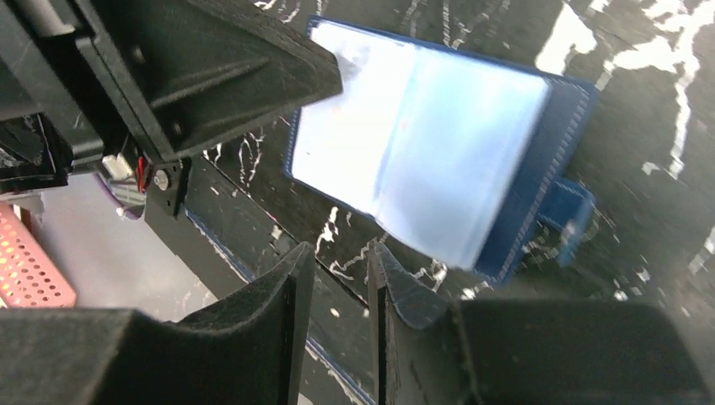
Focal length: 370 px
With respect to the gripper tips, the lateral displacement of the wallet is 1.8 inches right.
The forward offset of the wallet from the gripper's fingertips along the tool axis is 2.1 inches.
